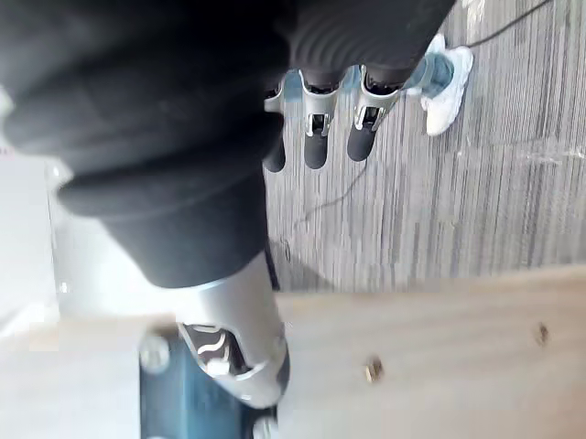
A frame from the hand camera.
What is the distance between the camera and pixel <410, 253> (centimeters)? 91.9 centimeters from the camera.
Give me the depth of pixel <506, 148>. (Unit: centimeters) Roughly 71.0 centimeters.
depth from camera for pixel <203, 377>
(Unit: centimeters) Approximately 12.0 centimeters.
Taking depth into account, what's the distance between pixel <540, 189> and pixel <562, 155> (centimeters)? Just about 8.3 centimeters.
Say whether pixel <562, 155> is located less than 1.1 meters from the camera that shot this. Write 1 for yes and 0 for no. 1
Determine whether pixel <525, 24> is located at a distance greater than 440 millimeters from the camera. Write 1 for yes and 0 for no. 1
